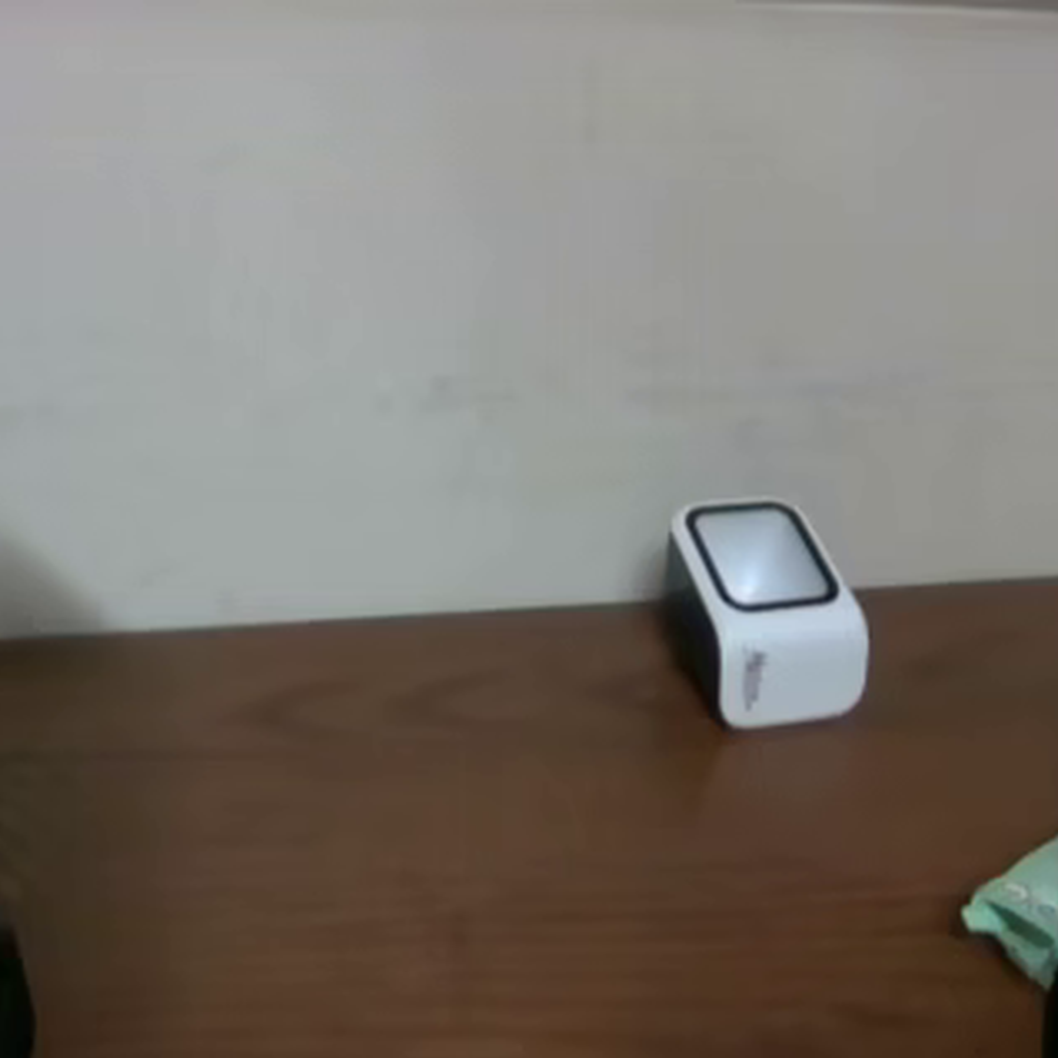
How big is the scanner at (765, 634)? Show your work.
True span: about 12.6 cm
Edge pixels: (747, 504), (778, 725)
Span in the image = sqrt((778 - 747)^2 + (725 - 504)^2) = 223 px
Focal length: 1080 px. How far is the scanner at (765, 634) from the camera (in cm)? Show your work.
Distance = focal length * true span / span in the image = 1080 * 12.6 / 223 = 61.0 cm
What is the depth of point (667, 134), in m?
0.57
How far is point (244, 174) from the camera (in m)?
0.55
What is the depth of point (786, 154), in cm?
58.5
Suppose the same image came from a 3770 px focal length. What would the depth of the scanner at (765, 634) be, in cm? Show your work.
Distance = focal length * true span / span in the image = 3770 * 12.6 / 223 = 213.0 cm
